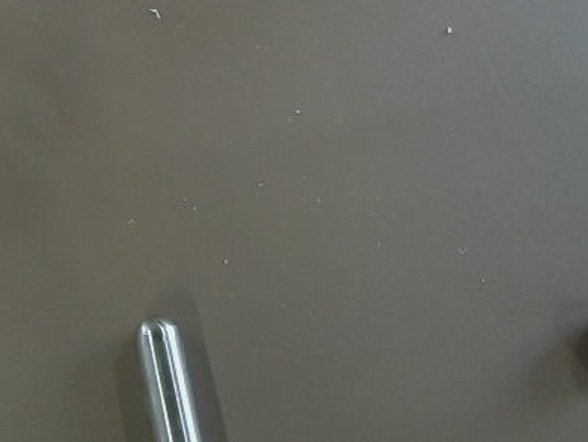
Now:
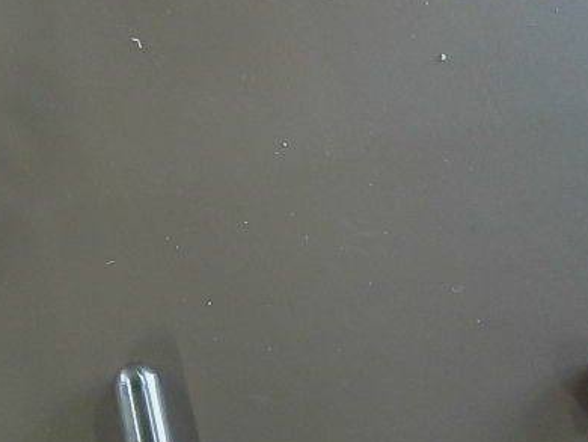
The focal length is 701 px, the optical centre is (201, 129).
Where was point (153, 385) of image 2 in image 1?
[173, 337]
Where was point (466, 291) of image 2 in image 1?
[471, 252]
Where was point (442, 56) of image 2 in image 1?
[448, 29]
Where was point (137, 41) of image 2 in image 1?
[156, 12]
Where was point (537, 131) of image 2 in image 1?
[539, 102]
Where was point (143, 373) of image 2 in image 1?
[164, 325]
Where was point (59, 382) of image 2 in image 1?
[82, 334]
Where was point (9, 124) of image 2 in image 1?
[33, 89]
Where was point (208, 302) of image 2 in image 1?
[225, 260]
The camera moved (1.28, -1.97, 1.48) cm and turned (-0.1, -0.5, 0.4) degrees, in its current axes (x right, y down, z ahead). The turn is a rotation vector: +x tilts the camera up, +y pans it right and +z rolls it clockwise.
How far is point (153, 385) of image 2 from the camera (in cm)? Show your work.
In image 1: (173, 337)
Lens distortion: small
Corrected for the turn = (173, 337) rotated by (0.1, 0.5, -0.4) degrees = (181, 336)
Parallax in y = 336 - 385 = -49 px
Pixels from centre = 336 - 129 = 207 px
Depth = (focal length * move down - pixels from centre * move ahead) / parallax = (701 * (-1.97) - 207 * 1.48) / (-49) = (-1380.97 - 306.36) / (-49) = -1687.33 / (-49) = 34.4 cm
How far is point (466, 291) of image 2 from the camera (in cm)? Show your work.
In image 1: (471, 252)
Lens distortion: small
Corrected for the turn = (471, 252) rotated by (0.1, 0.5, -0.4) degrees = (479, 249)
Parallax in y = 249 - 291 = -42 px
Pixels from centre = 249 - 129 = 120 px
Depth = (focal length * move down - pixels from centre * move ahead) / parallax = (701 * (-1.97) - 120 * 1.48) / (-42) = (-1380.97 - 177.6) / (-42) = -1558.57 / (-42) = 37.1 cm
